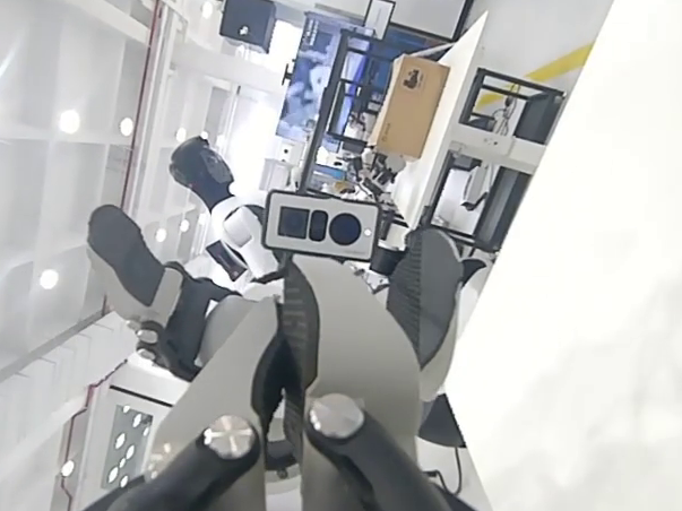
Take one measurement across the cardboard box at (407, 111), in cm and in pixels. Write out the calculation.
Physical size ≈ 33.0 cm
Edge pixels: (394, 154), (424, 57)
Size in pixels = √((424 - 394)² + (154 - 57)²) = 102 px
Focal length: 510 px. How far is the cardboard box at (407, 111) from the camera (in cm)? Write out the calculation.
Depth = focal length × physical size / size in pixels = 510 × 33.0 / 102 = 165.0 cm
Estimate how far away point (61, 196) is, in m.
4.45
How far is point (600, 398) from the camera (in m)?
0.31
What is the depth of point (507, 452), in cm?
40.6
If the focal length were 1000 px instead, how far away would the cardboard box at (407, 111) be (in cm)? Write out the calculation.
Depth = focal length × physical size / size in pixels = 1000 × 33.0 / 102 = 323.5 cm
